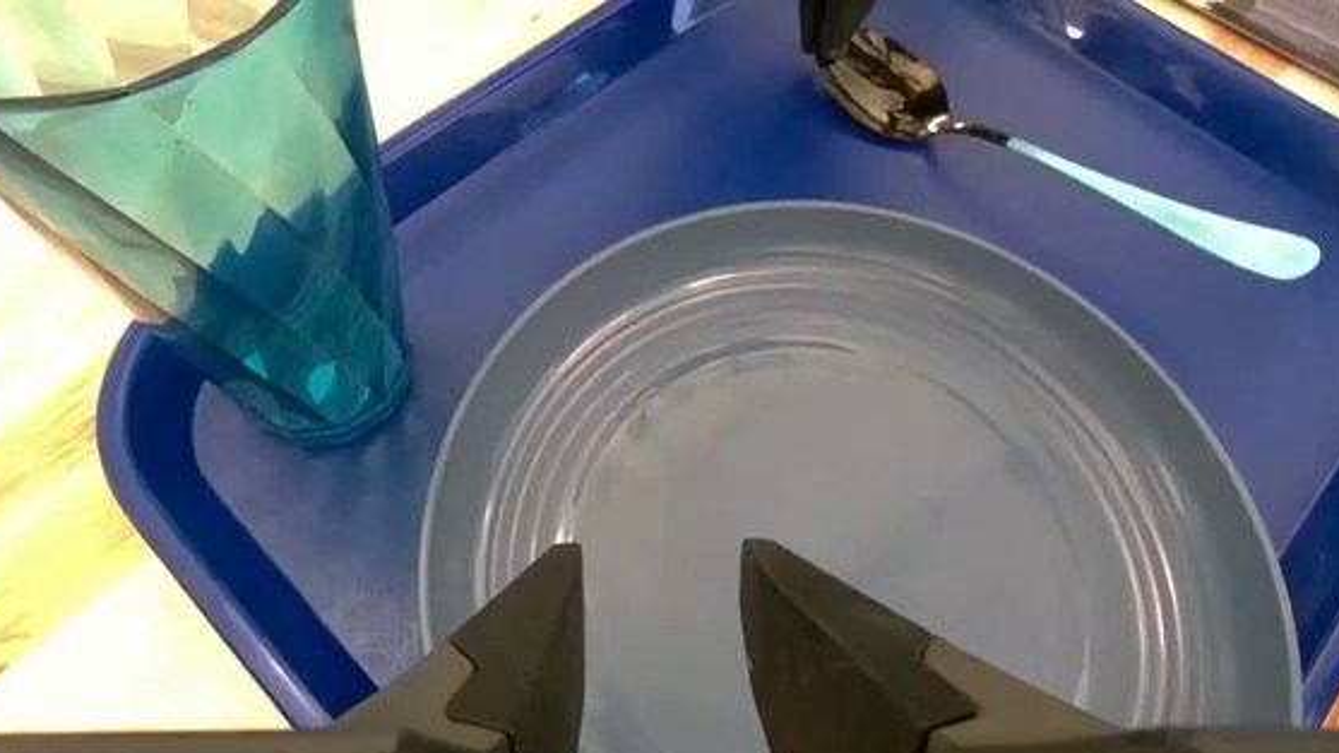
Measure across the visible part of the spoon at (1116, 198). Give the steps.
Real size ≈ 20.8 cm
Opposite edges: (831, 60), (1281, 278)
Apparent size = √((1281 − 831)² + (278 − 60)²) = 500 px
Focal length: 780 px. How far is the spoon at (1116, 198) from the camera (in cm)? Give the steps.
Distance = focal length × real size ÷ apparent size = 780 × 20.8 ÷ 500 = 32.4 cm
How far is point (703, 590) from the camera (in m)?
0.256
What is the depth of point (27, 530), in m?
0.260
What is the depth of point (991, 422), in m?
0.276
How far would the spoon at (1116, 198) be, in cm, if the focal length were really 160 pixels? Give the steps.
Distance = focal length × real size ÷ apparent size = 160 × 20.8 ÷ 500 = 6.7 cm
